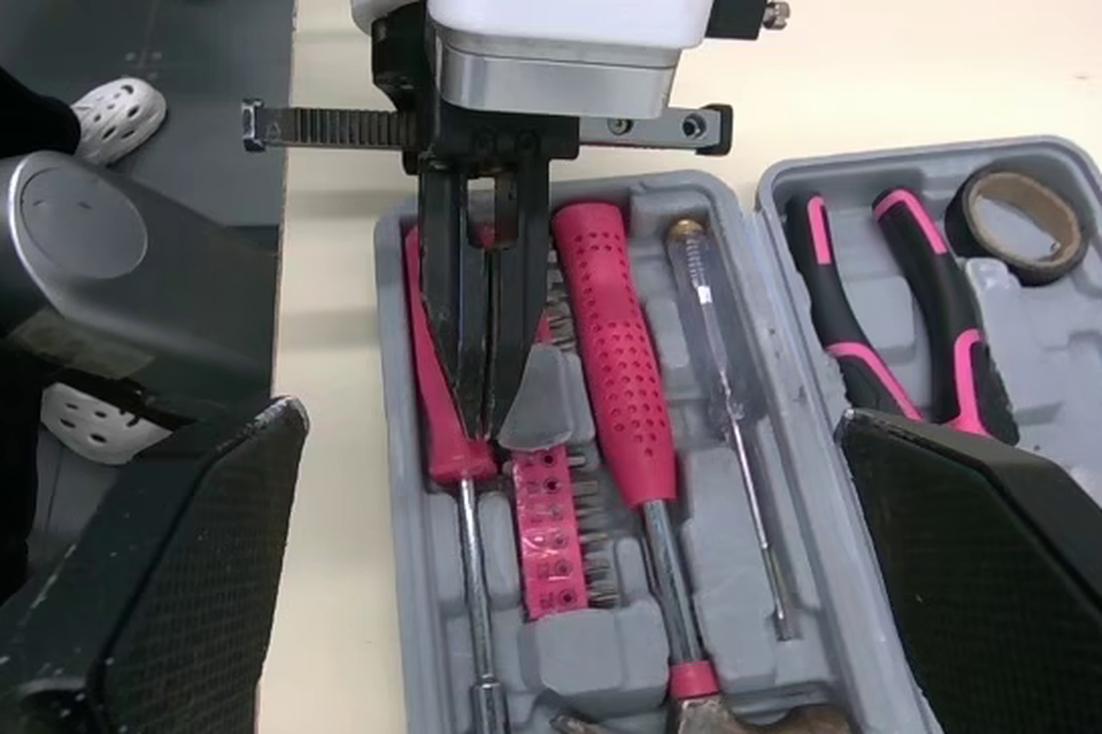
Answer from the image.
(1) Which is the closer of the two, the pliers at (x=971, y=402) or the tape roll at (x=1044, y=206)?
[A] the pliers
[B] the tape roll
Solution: [A]
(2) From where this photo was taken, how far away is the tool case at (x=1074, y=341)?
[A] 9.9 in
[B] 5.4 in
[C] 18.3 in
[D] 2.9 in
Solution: [A]
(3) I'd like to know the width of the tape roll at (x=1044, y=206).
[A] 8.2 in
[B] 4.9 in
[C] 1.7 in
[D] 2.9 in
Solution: [C]
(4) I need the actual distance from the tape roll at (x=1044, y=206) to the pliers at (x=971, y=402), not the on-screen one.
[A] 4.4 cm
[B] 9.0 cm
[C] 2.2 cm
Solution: [B]
